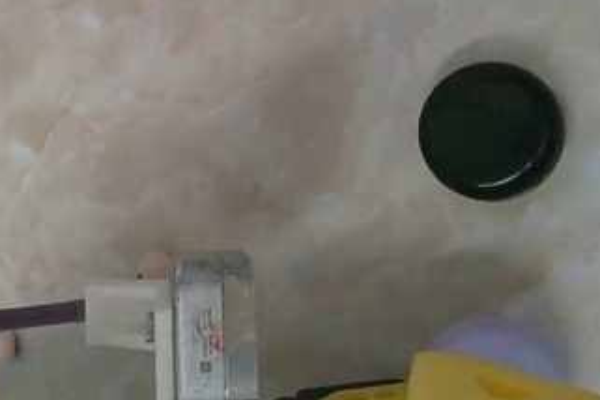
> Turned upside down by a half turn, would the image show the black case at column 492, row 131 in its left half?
Yes
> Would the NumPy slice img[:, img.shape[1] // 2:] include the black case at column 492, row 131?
Yes
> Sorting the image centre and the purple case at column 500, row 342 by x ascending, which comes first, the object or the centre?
The centre
